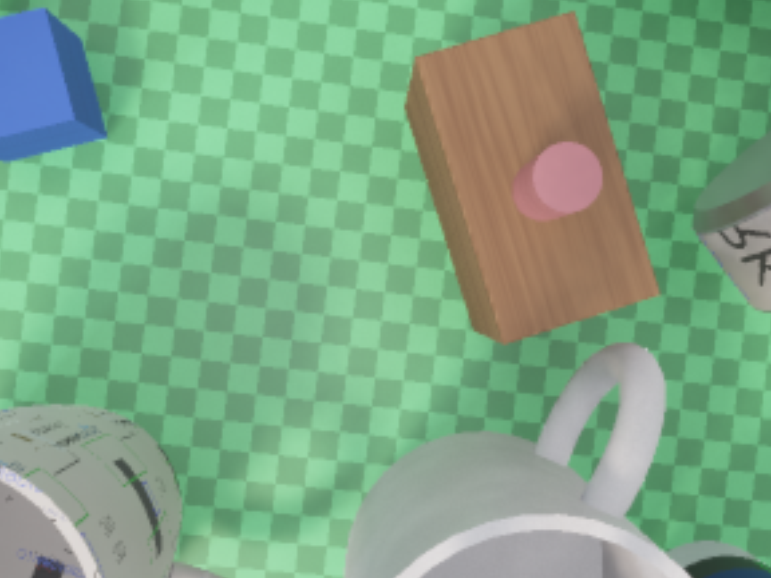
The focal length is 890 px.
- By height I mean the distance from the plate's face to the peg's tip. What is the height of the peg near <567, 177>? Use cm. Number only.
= 3
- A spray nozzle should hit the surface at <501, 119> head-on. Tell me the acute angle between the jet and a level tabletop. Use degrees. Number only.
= 90
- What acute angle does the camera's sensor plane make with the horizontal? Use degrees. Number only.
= 1
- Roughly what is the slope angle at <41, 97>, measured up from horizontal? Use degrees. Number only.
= 0
